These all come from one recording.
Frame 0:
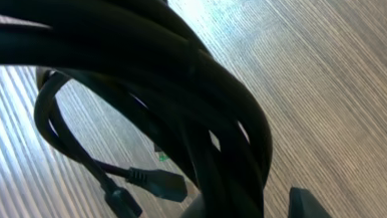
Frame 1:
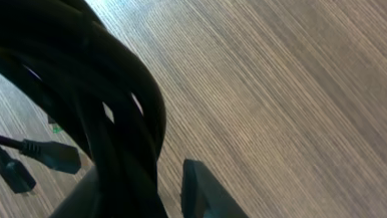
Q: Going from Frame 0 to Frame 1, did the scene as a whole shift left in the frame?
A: Yes
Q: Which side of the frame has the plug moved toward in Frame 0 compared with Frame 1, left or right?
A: Right
